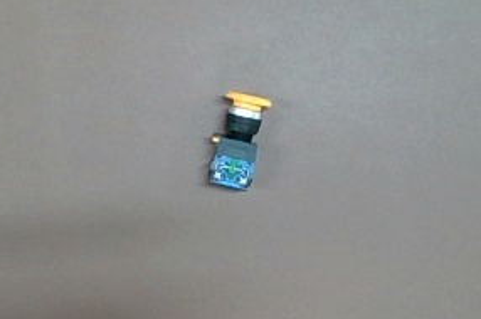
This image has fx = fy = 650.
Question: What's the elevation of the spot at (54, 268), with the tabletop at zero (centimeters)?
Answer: 0.0

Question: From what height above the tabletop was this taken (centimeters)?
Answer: 57.0

